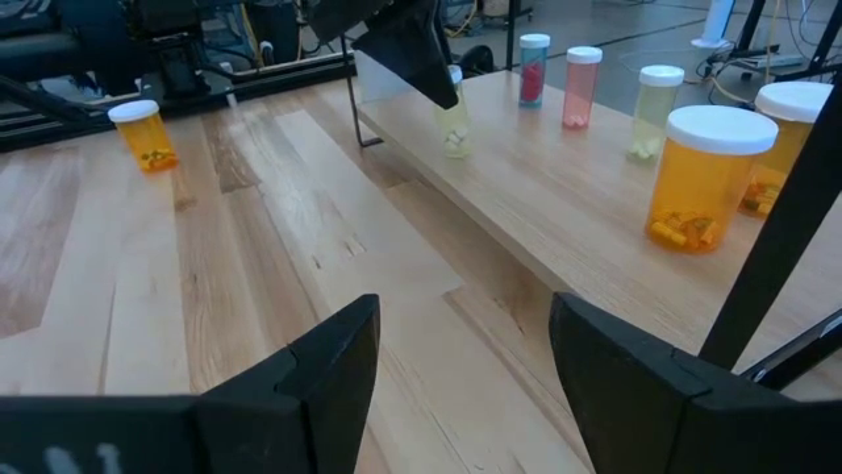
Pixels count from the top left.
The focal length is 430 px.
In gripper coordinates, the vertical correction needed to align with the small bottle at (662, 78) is 6 cm up.
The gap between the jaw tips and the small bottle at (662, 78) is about 26 cm.
